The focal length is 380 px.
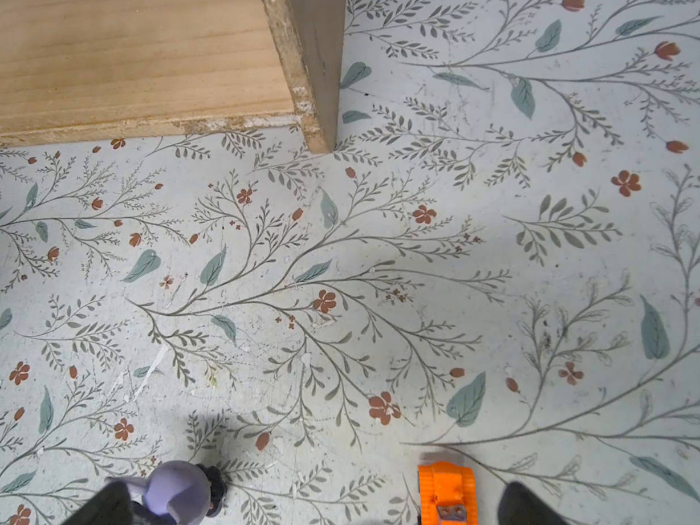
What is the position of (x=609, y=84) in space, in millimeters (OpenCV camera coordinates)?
(181, -117, 296)

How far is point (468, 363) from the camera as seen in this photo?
24.1 cm

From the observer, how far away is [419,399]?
0.24 meters

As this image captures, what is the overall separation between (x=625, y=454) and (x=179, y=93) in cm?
33.6

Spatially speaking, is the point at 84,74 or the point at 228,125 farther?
the point at 84,74

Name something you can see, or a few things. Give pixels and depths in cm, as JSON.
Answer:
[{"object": "orange car", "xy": [448, 513], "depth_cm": 18.9}]

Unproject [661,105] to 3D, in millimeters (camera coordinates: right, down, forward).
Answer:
(208, -98, 285)

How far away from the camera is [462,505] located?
0.629 feet

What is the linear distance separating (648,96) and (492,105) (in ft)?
0.33

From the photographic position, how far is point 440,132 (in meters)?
0.30

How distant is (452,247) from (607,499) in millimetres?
154

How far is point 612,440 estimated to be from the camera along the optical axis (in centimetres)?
21.9

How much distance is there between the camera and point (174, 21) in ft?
0.92

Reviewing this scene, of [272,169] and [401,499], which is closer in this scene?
[401,499]

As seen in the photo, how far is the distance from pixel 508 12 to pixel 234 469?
1.249ft

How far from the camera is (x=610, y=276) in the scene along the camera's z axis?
0.25 m

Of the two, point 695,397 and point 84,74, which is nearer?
point 695,397

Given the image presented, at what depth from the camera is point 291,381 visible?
24.9cm
